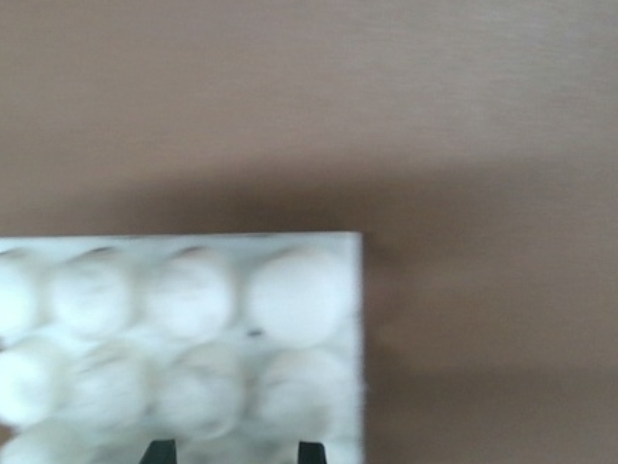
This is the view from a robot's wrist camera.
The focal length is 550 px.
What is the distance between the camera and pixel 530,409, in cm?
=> Pixel 530,409 sits about 17.0 cm away.
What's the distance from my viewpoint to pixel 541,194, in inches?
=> Roughly 6.2 in from the viewpoint.
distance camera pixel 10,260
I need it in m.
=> Close to 0.145 m.
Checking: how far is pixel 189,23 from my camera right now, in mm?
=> I'd say 164 mm.
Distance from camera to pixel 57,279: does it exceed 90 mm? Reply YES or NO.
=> YES
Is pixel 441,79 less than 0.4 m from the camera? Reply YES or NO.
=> YES
